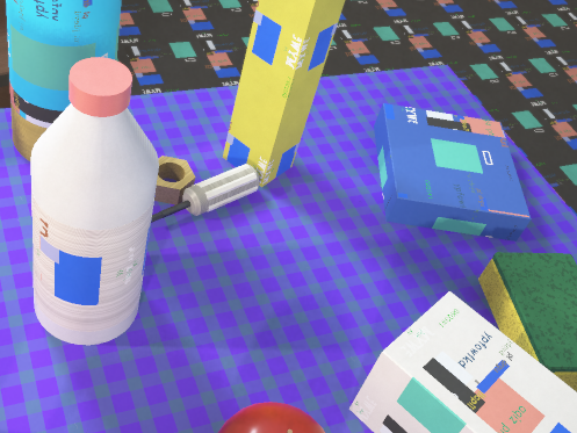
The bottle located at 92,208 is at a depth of 0.376 metres.
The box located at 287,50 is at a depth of 0.510 metres.
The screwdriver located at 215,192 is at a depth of 0.551 metres.
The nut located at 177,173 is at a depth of 0.574 metres.
